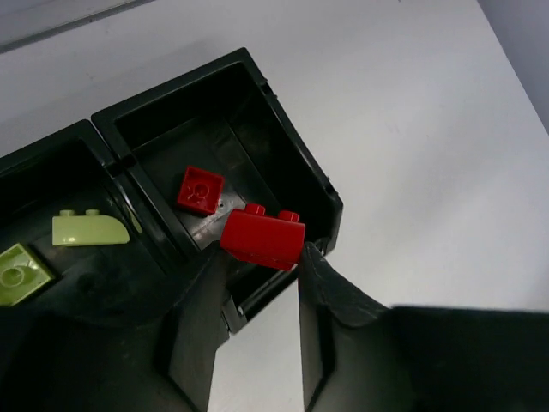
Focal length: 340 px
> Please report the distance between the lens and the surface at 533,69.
The depth is 20 inches.
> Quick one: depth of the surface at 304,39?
Somewhere near 14 inches.
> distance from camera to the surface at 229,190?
Somewhere near 12 inches.
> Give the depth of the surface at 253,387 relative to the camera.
11 inches from the camera.
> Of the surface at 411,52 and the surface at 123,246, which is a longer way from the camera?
That's the surface at 411,52.
